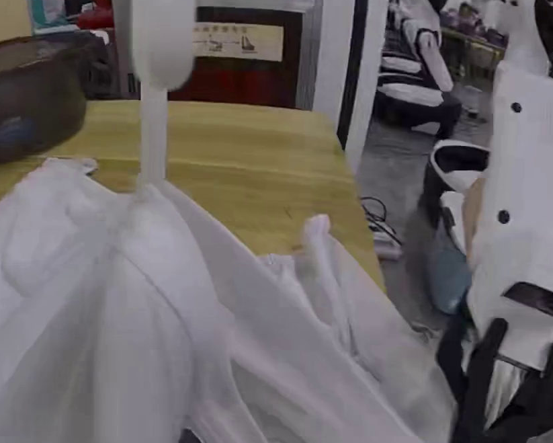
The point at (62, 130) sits 52.6cm from the camera.
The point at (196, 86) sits 131.5cm from the camera.
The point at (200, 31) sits 119.6cm from the camera.
